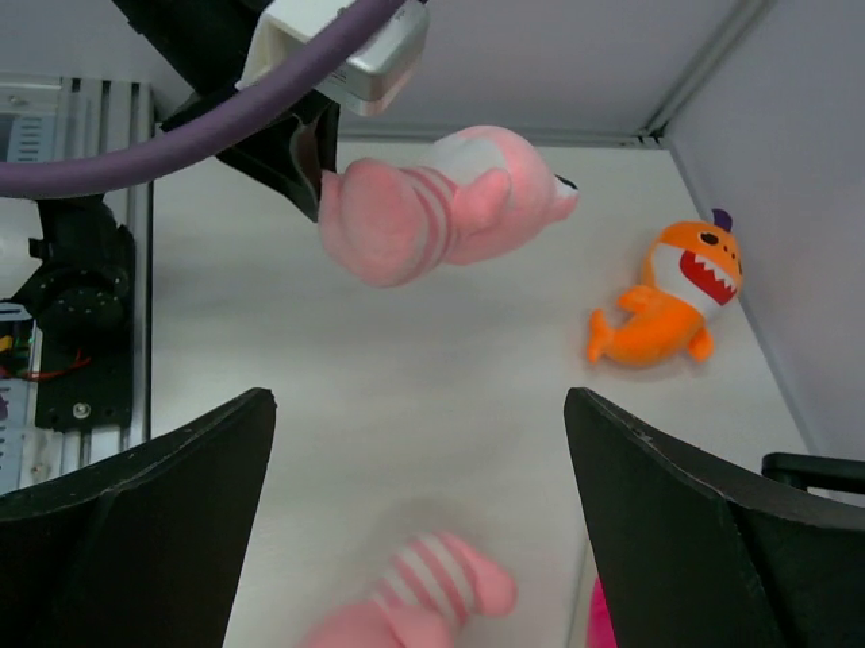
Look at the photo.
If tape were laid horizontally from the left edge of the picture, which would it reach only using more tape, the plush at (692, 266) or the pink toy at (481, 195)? the plush
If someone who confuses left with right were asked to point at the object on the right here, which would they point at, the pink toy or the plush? the pink toy
